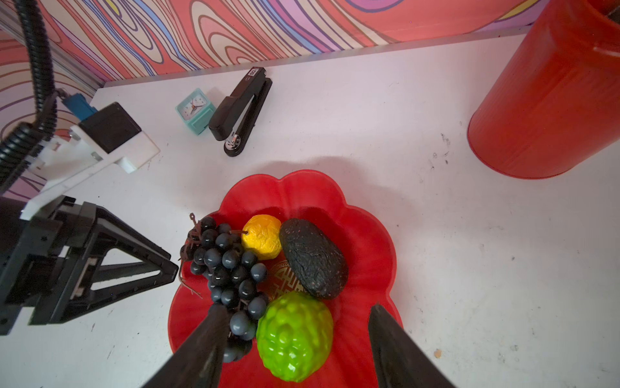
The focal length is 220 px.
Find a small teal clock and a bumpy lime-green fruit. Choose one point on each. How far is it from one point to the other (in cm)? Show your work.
Small teal clock: at (197, 109), depth ≈ 39.4 cm
Bumpy lime-green fruit: at (295, 325), depth ≈ 18.9 cm
Gap in the image plane ≈ 30.8 cm
Depth gap = 39.4 - 18.9 = 20.5 cm
Total distance = √(gap in the image plane² + depth gap²) = √(30.8² + 20.5²) = 37.0 cm
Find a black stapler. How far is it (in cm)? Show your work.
Pixel: (250, 92)
Edge pixels: (222, 101), (257, 116)
Apparent span = √((257 - 222)² + (116 - 101)²) = 38 px
Physical span ≈ 6.2 cm
Depth = focal length × physical span / apparent span = 220 × 6.2 / 38 = 35.9 cm
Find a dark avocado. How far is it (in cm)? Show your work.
Pixel: (315, 257)
Edge pixels: (292, 270), (334, 243)
Apparent span = √((334 - 292)² + (270 - 243)²) = 50 px
Physical span ≈ 5.0 cm
Depth = focal length × physical span / apparent span = 220 × 5.0 / 50 = 22.0 cm
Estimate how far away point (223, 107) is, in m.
0.330
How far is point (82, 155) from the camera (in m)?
0.161
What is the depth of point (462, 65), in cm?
30.3
